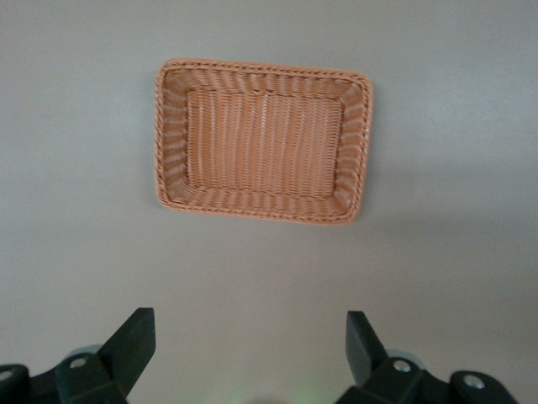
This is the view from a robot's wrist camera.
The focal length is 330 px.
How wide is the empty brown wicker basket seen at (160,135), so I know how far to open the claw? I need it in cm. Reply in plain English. For the empty brown wicker basket seen at (160,135), the width is 24.1 centimetres.
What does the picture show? An empty rectangular woven basket sits on a plain greyish surface, with two black gripper fingers at the bottom of the view.
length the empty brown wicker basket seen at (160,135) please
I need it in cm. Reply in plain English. Measured end to end, the empty brown wicker basket seen at (160,135) is approximately 34.3 centimetres.
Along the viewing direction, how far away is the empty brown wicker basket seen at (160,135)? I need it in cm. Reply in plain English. The scene depth at the empty brown wicker basket seen at (160,135) is 53.4 centimetres.
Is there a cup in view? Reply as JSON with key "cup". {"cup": false}
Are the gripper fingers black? Yes, they're black.
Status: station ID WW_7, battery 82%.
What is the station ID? The station ID is WW_7.
